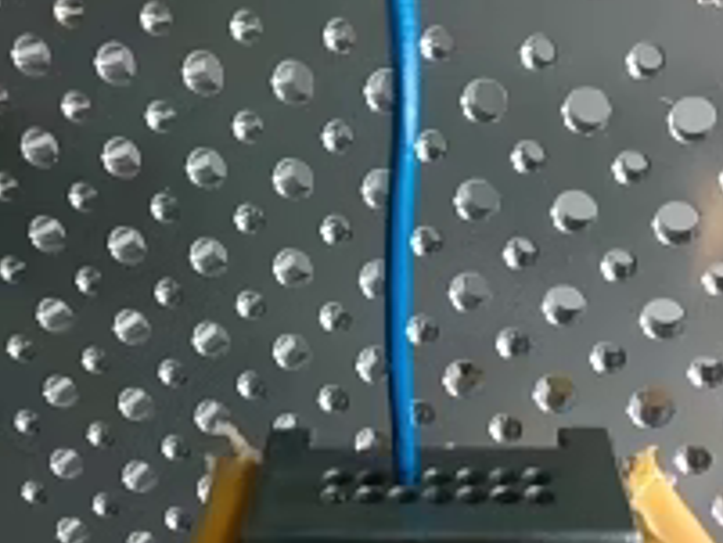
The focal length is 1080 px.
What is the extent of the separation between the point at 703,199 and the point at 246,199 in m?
0.095

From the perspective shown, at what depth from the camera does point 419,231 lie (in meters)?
0.227

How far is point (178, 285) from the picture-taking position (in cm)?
24.9

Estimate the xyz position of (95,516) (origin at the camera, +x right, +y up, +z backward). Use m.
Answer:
(-0.068, -0.063, -0.277)

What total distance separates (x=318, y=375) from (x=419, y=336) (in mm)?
26

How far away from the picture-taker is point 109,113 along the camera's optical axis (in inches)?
9.47

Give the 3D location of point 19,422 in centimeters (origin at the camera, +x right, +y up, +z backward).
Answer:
(-8.6, -3.8, -27.5)

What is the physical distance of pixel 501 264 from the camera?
22.3 centimetres

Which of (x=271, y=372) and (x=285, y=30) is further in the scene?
(x=271, y=372)

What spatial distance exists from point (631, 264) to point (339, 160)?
0.063 meters

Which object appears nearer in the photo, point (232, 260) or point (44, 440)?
point (232, 260)

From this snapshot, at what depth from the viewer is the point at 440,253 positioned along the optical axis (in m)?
0.226

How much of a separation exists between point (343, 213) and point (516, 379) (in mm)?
51

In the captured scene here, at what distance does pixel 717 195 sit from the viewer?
205mm

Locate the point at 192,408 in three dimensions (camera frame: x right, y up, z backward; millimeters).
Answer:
(-40, -32, -258)

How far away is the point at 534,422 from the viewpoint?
0.760ft

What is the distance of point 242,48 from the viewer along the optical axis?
0.227 metres

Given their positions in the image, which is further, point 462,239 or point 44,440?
point 44,440

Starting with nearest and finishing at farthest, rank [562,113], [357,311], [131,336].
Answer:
[562,113], [357,311], [131,336]

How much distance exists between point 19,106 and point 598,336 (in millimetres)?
136

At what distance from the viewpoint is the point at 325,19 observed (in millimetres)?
219

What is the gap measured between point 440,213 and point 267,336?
51mm

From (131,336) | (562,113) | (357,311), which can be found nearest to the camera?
(562,113)
